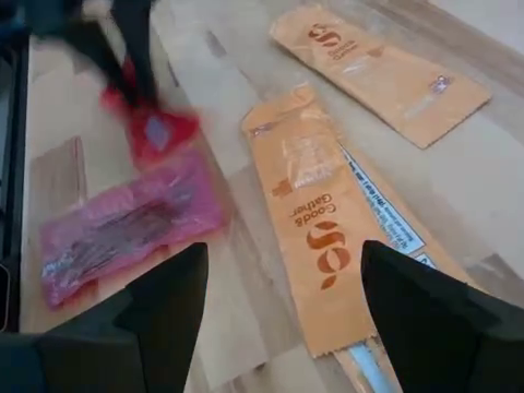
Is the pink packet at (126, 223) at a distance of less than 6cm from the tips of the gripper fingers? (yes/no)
No.
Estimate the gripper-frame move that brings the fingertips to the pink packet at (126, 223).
8.7cm left, then 3.3cm down, then 9.7cm forward.
